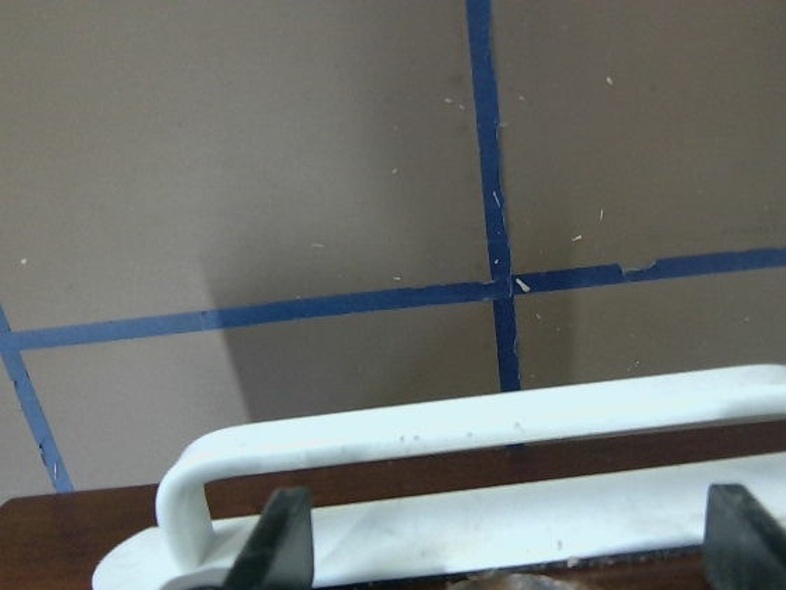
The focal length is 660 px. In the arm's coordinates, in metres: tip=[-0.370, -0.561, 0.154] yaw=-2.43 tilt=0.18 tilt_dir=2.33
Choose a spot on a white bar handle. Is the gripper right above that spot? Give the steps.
White bar handle: at (505, 419)
Going straight down, the gripper lands at: (487, 292)
Offset right in the picture ≈ 0.000 m
Offset up in the picture ≈ 0.016 m, after correcting for the viewing angle (in raw pixels, the point is below the landing spot)
Picture right, in the arm's axes = (cos(yaw), sin(yaw)) = (cos(-2.43), sin(-2.43)) = (-0.757, -0.653)
Picture up, in the arm's axes = (-sin(yaw), cos(yaw)) = (0.653, -0.757)
Move = offset right * picture right + offset up * picture up = 0.000 * (-0.757, -0.653) + 0.016 * (0.653, -0.757) = (0.010, -0.012) m
Goal = tip + move = (-0.370, -0.561) + (0.010, -0.012) = (-0.360, -0.573) m
Length of the move = sqrt(0.010^2 + (-0.012)^2) = 0.016 m
Lined up (within 0.02 m)? 0.016 < 0.02, so yes
